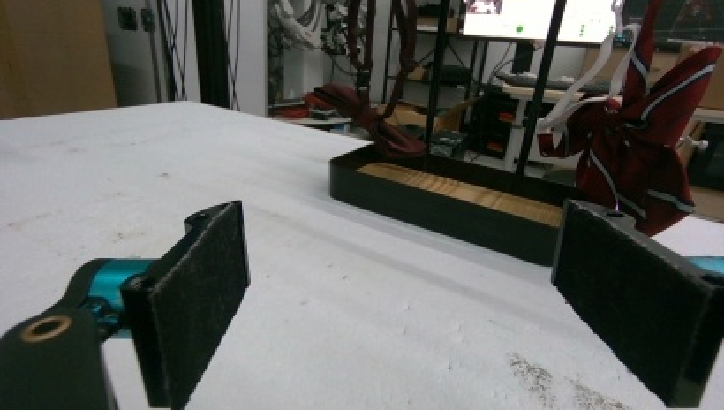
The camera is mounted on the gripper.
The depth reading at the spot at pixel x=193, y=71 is 1.43 m.
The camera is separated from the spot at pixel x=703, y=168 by 2.03 m.
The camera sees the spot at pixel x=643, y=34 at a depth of 0.24 m.
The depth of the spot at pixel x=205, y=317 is 0.07 m.
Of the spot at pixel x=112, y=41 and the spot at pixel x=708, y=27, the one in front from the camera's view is the spot at pixel x=708, y=27.
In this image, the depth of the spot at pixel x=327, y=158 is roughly 0.43 m.
